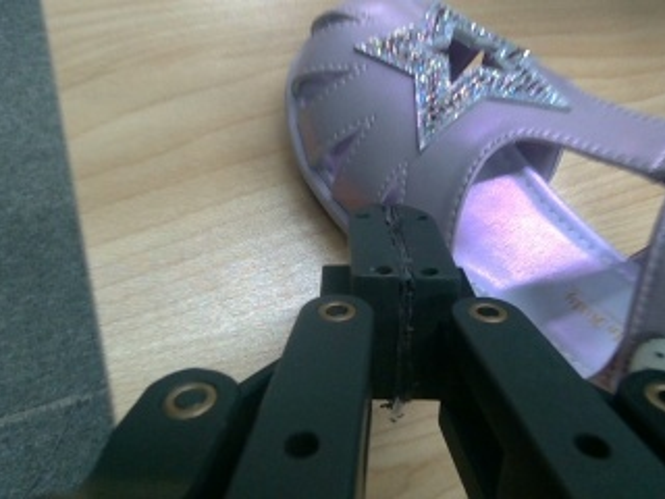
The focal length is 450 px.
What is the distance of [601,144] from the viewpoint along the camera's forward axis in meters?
0.10

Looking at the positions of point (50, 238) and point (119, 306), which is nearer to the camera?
point (119, 306)

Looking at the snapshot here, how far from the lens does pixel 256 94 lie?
15.1 cm

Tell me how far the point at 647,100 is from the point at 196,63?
192 millimetres

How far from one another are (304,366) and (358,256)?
0.092ft

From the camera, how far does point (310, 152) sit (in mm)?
129

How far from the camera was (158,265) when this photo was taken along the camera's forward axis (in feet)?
0.40

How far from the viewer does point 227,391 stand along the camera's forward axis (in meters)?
0.06

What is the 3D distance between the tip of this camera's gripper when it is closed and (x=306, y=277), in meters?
0.03

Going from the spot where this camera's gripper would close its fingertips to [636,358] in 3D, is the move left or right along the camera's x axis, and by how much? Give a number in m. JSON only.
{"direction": "right", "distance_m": 0.037}

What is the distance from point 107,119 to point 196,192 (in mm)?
35

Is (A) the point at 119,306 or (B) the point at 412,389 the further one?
(A) the point at 119,306

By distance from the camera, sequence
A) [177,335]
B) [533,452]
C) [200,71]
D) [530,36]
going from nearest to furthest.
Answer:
1. [533,452]
2. [177,335]
3. [200,71]
4. [530,36]

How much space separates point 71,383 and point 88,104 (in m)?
0.66

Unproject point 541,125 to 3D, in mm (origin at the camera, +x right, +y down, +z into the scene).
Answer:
(51, -30, 107)

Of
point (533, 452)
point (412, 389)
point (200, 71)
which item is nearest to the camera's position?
point (533, 452)

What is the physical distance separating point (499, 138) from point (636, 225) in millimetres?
93

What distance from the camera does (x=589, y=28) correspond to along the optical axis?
0.21 meters

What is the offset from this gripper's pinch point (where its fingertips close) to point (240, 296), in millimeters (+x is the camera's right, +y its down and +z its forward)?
(-41, 11, 13)

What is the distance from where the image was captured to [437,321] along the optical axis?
0.08 metres

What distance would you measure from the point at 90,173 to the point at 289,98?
0.06m

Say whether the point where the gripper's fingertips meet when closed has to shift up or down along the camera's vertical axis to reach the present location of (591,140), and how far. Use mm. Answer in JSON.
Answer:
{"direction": "up", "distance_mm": 27}

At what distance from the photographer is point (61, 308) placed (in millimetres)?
705

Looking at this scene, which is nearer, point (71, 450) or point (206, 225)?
point (206, 225)

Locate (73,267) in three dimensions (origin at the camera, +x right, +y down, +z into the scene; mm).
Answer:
(-406, 28, 728)

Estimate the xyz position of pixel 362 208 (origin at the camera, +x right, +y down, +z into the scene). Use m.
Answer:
(0.007, -0.009, 0.104)

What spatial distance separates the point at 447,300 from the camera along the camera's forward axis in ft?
0.26
